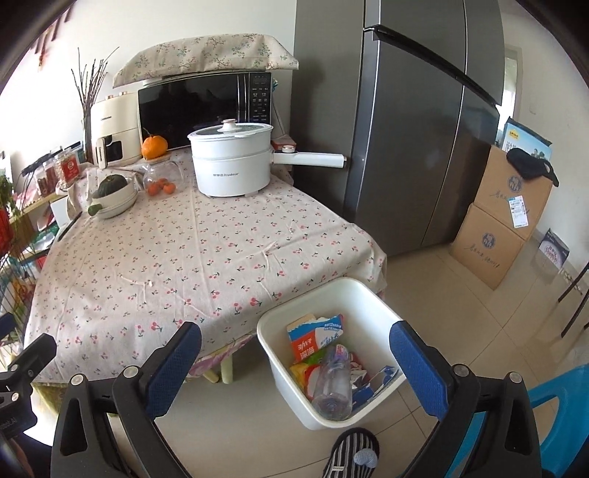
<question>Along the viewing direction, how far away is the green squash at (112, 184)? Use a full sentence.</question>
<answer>The camera sees the green squash at (112, 184) at a depth of 0.472 m.</answer>
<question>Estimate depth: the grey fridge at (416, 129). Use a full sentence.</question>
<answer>The image puts the grey fridge at (416, 129) at a depth of 0.518 m.</answer>
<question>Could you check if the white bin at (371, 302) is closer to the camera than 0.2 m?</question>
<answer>No</answer>
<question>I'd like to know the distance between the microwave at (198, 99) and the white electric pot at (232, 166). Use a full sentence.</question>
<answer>The real-world distance between the microwave at (198, 99) and the white electric pot at (232, 166) is approximately 0.323 m.</answer>
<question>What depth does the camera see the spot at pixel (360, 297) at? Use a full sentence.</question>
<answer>The distance from the camera to the spot at pixel (360, 297) is 0.423 m.</answer>
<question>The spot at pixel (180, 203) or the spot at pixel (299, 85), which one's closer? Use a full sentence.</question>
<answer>Of the two, the spot at pixel (299, 85) and the spot at pixel (180, 203), the one nearest the camera is the spot at pixel (180, 203).</answer>
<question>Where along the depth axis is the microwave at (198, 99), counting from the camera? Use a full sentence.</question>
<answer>The z-distance from the camera to the microwave at (198, 99) is 0.541 m.</answer>
